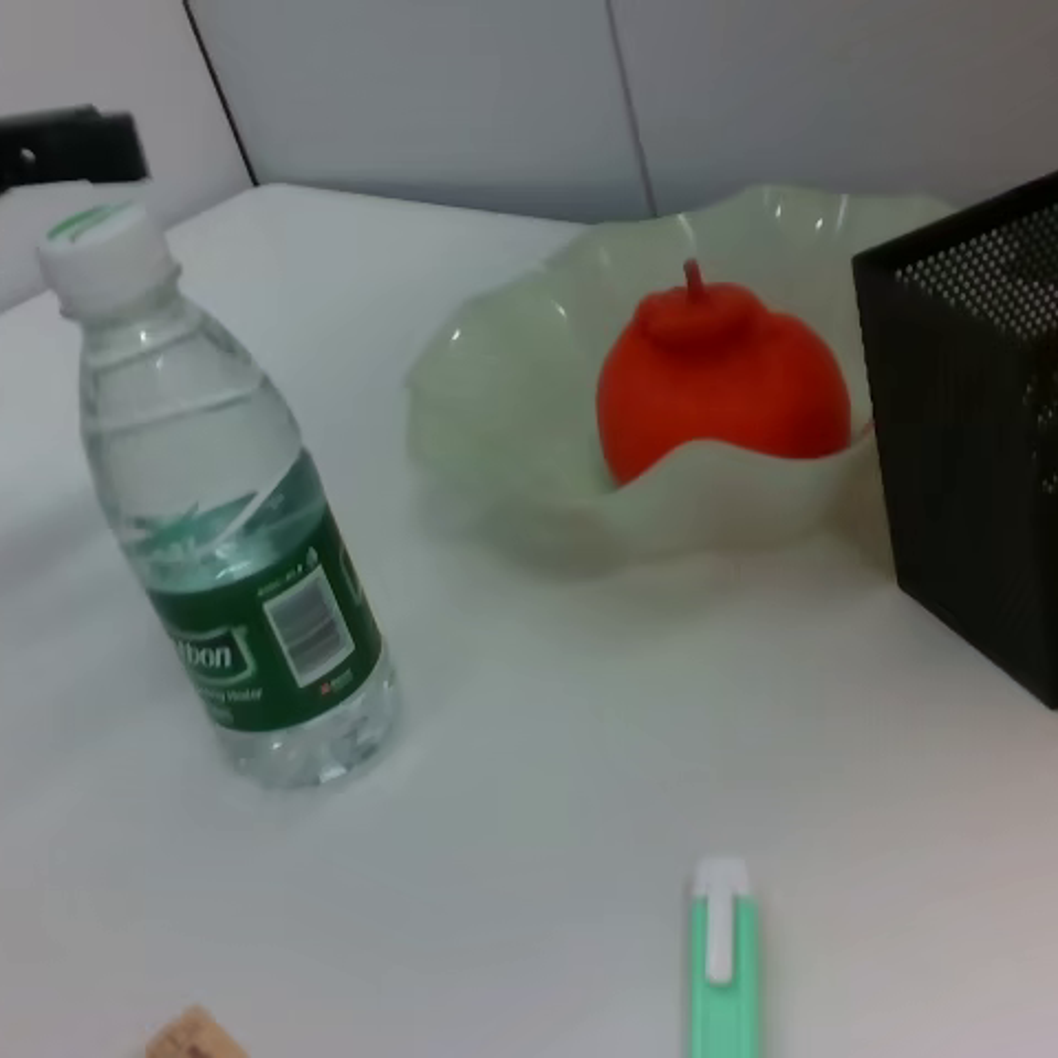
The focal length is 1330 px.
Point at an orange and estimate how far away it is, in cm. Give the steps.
Pixel: (726, 386)
Edges: (600, 379), (830, 349)
Span in the image = sqrt((830 - 600)^2 + (379 - 349)^2) = 232 px
Physical span: about 7.6 cm
Distance = focal length * physical span / span in the image = 1330 * 7.6 / 232 = 43.6 cm
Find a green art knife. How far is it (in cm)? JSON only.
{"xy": [719, 970], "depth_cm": 30.0}
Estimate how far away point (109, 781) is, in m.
0.44
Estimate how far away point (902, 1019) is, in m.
0.29
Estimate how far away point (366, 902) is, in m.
0.36
